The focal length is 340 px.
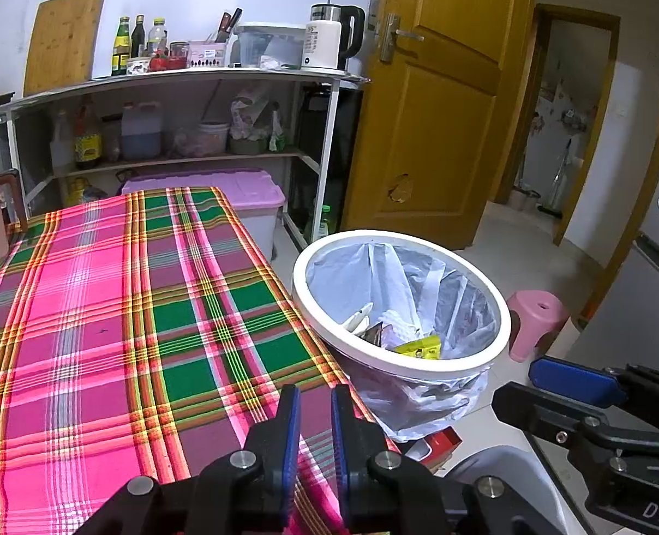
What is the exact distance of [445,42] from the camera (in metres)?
0.99

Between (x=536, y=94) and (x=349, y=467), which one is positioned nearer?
(x=349, y=467)

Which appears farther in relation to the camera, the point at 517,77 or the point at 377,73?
the point at 517,77

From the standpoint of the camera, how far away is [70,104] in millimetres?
827

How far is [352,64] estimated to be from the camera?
1.01 meters

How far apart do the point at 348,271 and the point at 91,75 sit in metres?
1.31

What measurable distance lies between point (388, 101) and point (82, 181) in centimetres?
118.4

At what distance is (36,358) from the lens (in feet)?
0.64

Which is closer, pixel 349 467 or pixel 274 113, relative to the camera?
pixel 349 467

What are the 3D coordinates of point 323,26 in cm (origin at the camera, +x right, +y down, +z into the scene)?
(-1.0, -71.5, 80.2)

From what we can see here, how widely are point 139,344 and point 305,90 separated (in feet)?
4.31

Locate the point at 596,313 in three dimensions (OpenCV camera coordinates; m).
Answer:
(0.614, 0.082, 0.585)

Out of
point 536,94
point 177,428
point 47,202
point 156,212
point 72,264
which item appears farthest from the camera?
point 536,94

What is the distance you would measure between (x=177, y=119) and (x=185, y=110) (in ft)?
0.16

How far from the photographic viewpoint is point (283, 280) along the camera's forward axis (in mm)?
1207

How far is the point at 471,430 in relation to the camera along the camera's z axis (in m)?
0.78

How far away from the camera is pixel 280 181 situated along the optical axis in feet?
4.84

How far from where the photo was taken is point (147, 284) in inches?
11.91

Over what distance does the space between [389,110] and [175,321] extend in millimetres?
1065

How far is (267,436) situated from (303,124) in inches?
53.75

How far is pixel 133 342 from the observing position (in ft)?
0.78

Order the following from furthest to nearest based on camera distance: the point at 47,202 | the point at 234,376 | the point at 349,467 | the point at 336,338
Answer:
the point at 47,202, the point at 336,338, the point at 234,376, the point at 349,467

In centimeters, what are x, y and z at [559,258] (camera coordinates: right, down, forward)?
(161.3, -10.9, 195.3)
